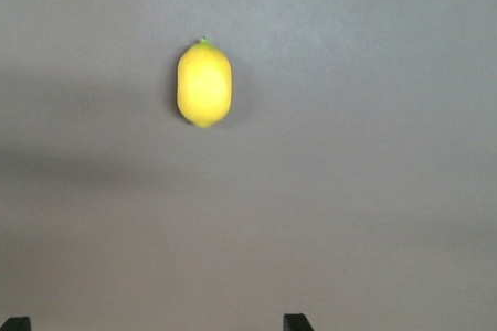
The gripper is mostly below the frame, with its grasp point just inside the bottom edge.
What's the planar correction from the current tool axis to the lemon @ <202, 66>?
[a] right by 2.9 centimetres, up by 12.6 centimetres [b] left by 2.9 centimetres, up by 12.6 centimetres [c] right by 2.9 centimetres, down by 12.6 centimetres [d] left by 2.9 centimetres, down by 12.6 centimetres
[a]

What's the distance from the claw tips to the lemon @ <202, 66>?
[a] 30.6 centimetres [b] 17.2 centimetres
[a]

